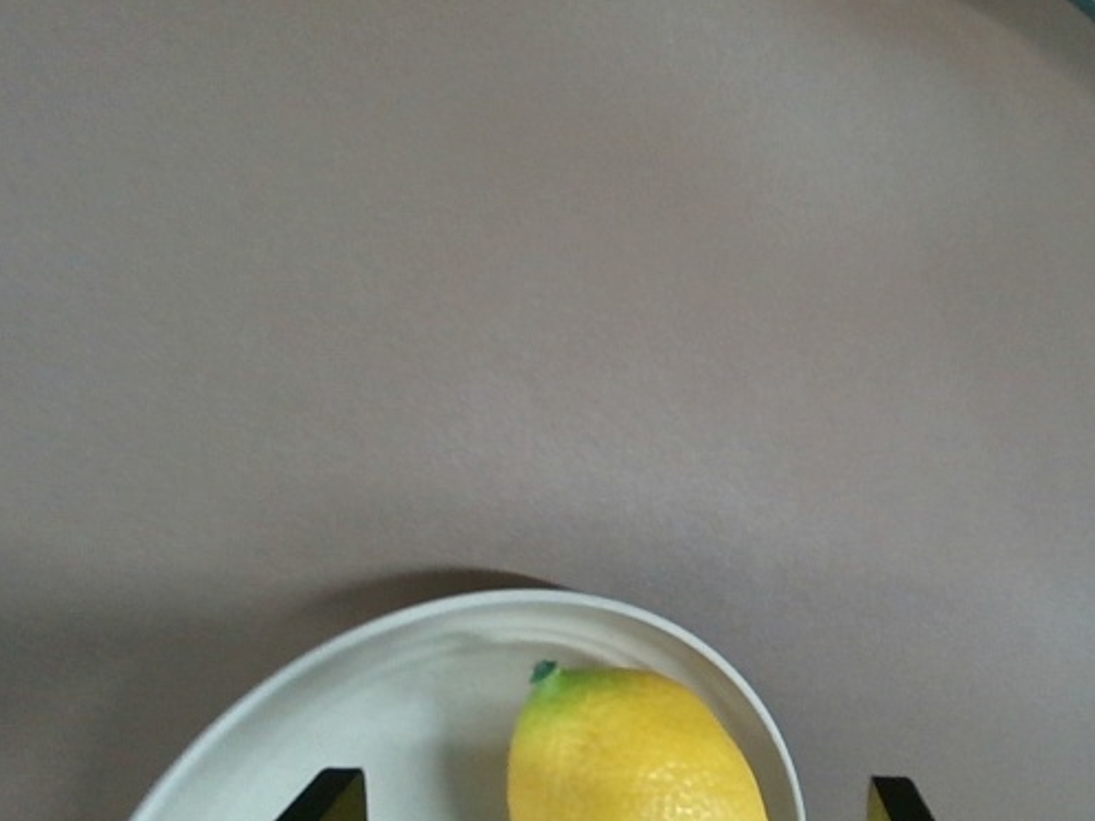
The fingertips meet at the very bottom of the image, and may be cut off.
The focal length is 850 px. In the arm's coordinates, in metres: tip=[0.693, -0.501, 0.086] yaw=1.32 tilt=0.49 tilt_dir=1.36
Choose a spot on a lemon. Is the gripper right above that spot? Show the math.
Lemon: pixel (637, 815)
Where the gripper would land: (548, 750)
Offset right in the picture ≈ 0.014 m
Offset up in the picture ≈ -0.012 m
Picture right, in the arm's axes = (cos(yaw), sin(yaw)) = (cos(1.32), sin(1.32)) = (0.248, 0.969)
Picture up, in the arm's axes = (-sin(yaw), cos(yaw)) = (-0.969, 0.248)
Move = offset right × picture right + offset up × picture up = 0.014 × (0.248, 0.969) + (-0.012) × (-0.969, 0.248) = (0.015, 0.011) m
Target = tip + move = (0.693, -0.501) + (0.015, 0.011) = (0.708, -0.490) m
Length of the move = √(0.015² + 0.011²) = 0.019 m
Lined up (within 0.02 m)? 0.019 < 0.02, so yes
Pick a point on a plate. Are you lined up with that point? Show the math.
Plate: pixel (413, 699)
Where the gripper would land: (548, 750)
Offset right in the picture ≈ -0.023 m
Offset up in the picture ≈ 0.005 m
Picture right, in the arm's axes = (cos(yaw), sin(yaw)) = (cos(1.32), sin(1.32)) = (0.248, 0.969)
Picture up, in the arm's axes = (-sin(yaw), cos(yaw)) = (-0.969, 0.248)
Move = offset right × picture right + offset up × picture up = -0.023 × (0.248, 0.969) + 0.005 × (-0.969, 0.248) = (-0.011, -0.021) m
Target = tip + move = (0.693, -0.501) + (-0.011, -0.021) = (0.682, -0.522) m
Length of the move = √((-0.011)² + (-0.021)²) = 0.024 m
Lined up (within 0.02 m)? 0.024 ≥ 0.02, so no
